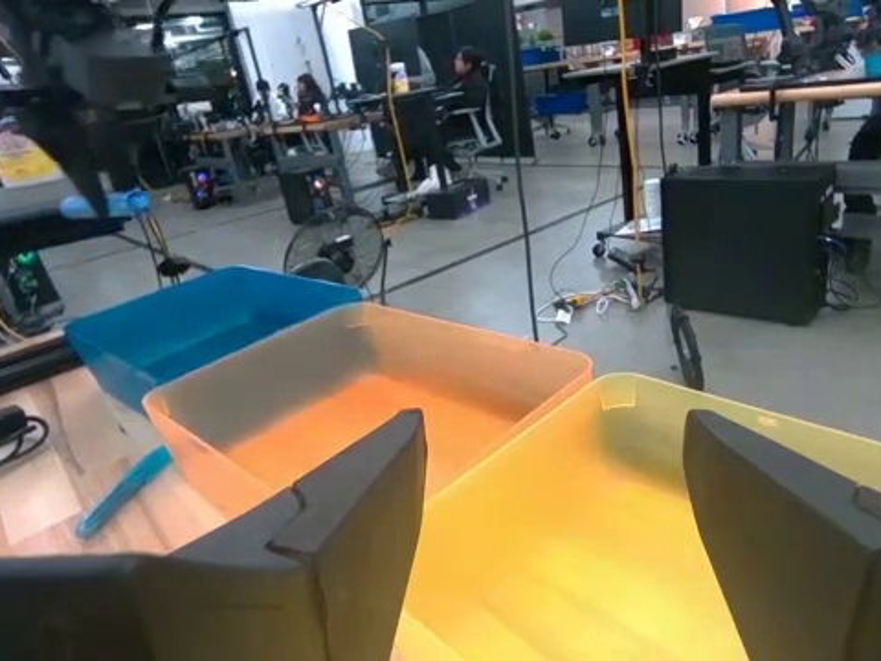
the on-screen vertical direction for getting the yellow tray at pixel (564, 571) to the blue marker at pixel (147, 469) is up
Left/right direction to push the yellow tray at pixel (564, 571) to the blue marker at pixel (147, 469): left.
